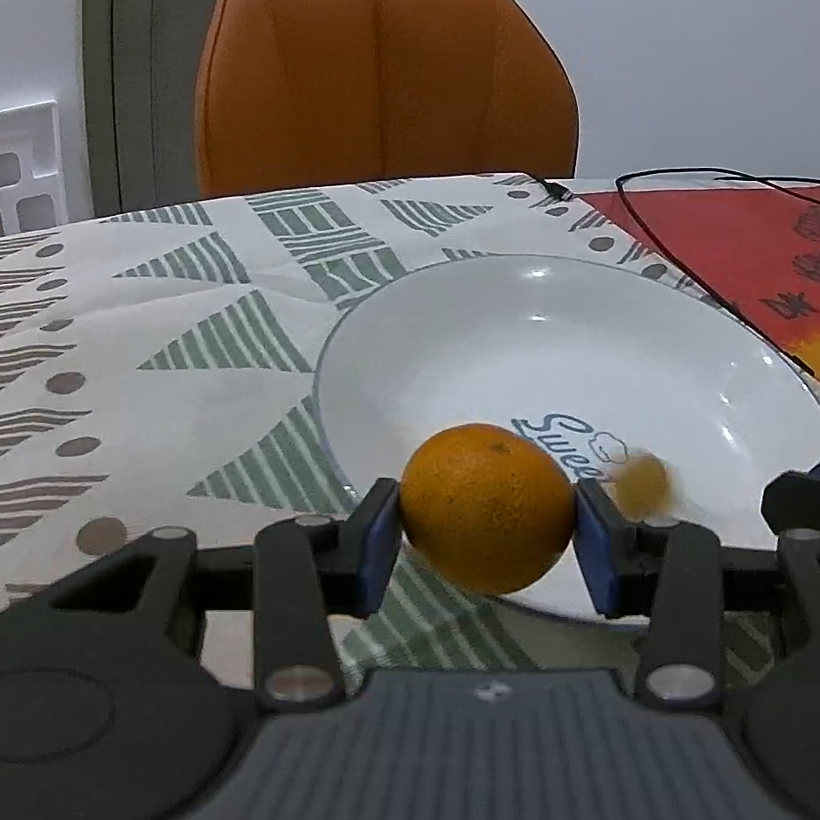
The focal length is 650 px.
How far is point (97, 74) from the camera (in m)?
1.22
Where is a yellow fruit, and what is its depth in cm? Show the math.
Position in the image: (486, 502)
Endpoints: (430, 562), (541, 450)
Size in pixels = sqrt((541 - 430)**2 + (562 - 450)**2) = 158 px
True size ~ 3.5 cm
Depth = focal length * true size / size in pixels = 650 * 3.5 / 158 = 14.4 cm
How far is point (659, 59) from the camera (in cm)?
101.2
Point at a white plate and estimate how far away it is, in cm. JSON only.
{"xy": [587, 359], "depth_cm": 30.7}
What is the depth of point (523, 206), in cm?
47.0
